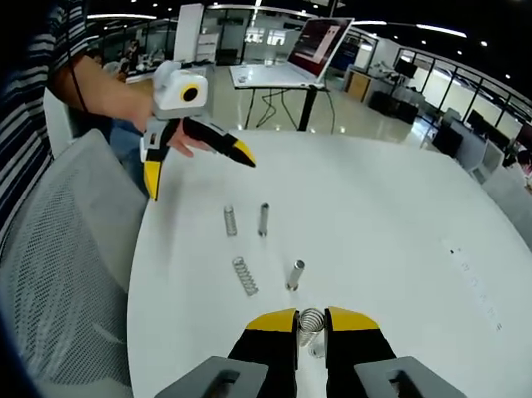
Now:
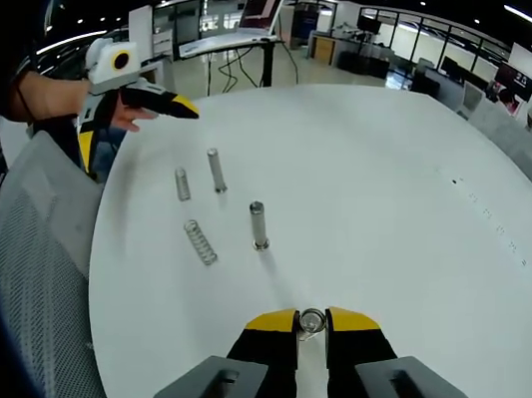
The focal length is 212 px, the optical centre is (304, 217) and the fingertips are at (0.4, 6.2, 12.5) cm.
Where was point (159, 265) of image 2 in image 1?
[206, 287]
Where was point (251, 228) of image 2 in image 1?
[285, 271]
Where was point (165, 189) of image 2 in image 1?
[213, 220]
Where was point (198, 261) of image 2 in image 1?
[241, 292]
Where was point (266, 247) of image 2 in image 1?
[296, 290]
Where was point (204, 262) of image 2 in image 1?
[246, 293]
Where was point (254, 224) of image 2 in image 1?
[291, 272]
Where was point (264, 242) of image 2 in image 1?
[295, 286]
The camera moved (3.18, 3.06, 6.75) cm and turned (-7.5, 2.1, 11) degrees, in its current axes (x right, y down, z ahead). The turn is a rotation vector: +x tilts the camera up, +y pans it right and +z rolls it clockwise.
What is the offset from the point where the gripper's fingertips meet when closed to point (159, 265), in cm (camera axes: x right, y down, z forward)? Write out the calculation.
In image 1: (206, 287)
Lens distortion: too large to triangulate
Estimated depth ≈ 17.4 cm
Right of the camera ≈ -14.8 cm
Down from the camera ≈ 4.9 cm
From the fingertips = (right, down, depth) − fingertips = (-14.8, 4.9, 17.4) − (0.4, 6.2, 12.5) = (-15.2, -1.3, 4.9) cm
Between the fingers? no
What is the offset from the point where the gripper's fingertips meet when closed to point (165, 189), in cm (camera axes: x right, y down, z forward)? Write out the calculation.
In image 1: (213, 220)
Lens distortion: too large to triangulate
Estimated depth ≈ 24.0 cm
Right of the camera ≈ -18.9 cm
Down from the camera ≈ -3.9 cm
From the fingertips = (right, down, depth) − fingertips = (-18.9, -3.9, 24.0) − (0.4, 6.2, 12.5) = (-19.3, -10.1, 11.5) cm
Between the fingers? no
